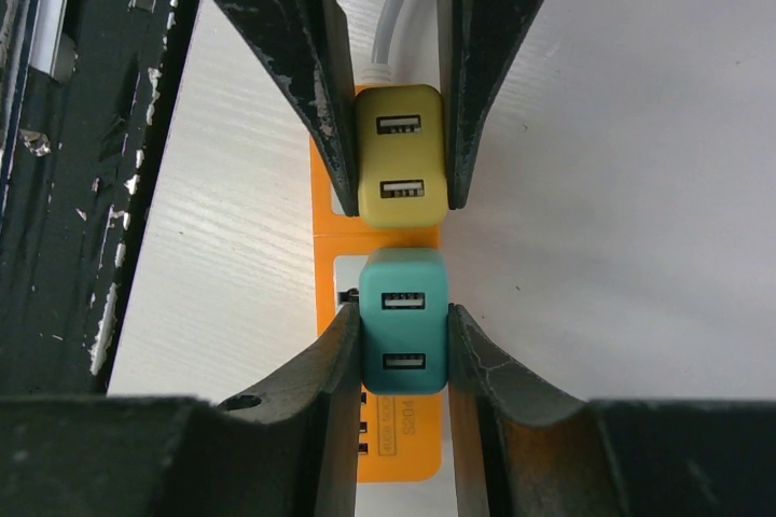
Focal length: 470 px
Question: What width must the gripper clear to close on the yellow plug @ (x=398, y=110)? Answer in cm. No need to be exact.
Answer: 2 cm.

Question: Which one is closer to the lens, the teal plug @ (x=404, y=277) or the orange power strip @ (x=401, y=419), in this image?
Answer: The teal plug.

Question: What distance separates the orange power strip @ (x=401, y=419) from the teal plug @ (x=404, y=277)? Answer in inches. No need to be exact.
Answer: 3 in.

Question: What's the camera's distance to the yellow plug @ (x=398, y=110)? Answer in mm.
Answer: 128 mm.

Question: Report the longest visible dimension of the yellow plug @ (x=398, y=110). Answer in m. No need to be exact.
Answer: 0.04 m.

